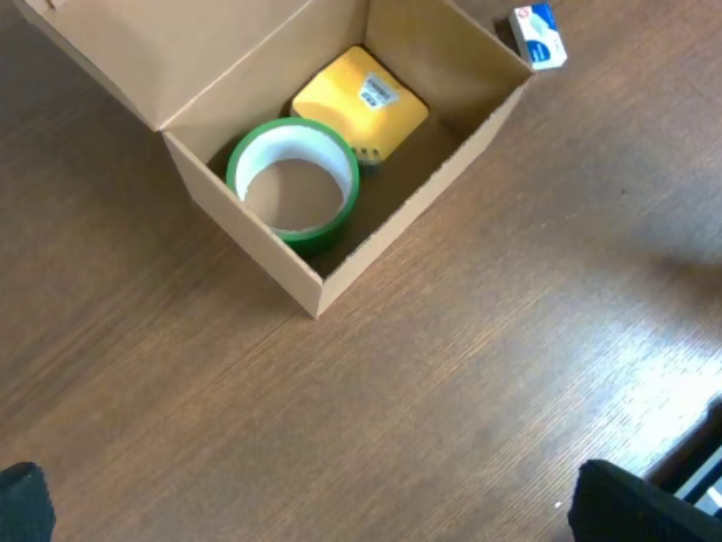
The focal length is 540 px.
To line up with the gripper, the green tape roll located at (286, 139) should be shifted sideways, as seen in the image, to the right.
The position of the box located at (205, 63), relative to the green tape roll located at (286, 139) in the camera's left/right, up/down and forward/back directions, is 5 cm to the left, 3 cm up and 6 cm back.
